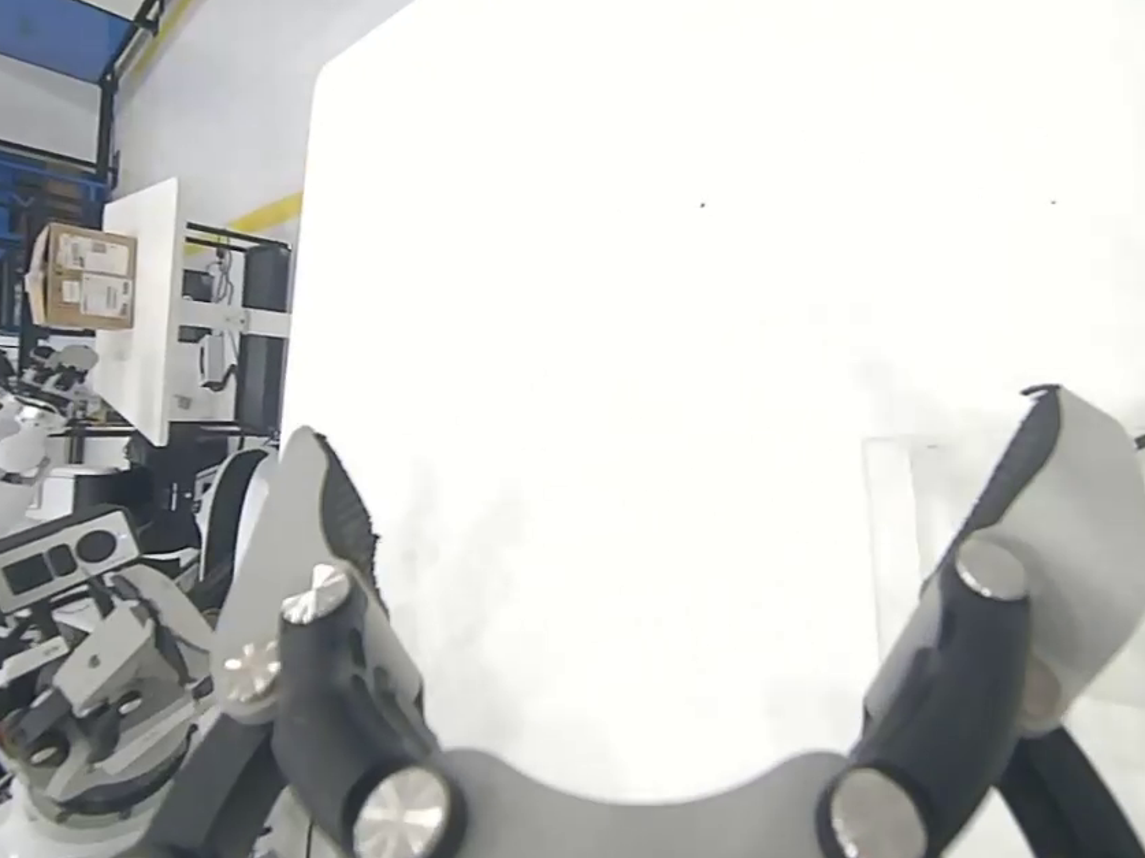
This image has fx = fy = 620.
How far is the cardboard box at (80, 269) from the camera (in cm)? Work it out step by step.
Physical size ≈ 23.5 cm
Opposite edges: (78, 327), (83, 227)
Size in the image = √((83 − 78)² + (327 − 227)²) = 100 px
Depth = focal length × physical size ÷ size in the image = 620 × 23.5 ÷ 100 = 145.7 cm
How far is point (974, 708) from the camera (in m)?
0.063
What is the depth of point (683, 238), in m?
0.324
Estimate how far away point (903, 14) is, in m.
0.253
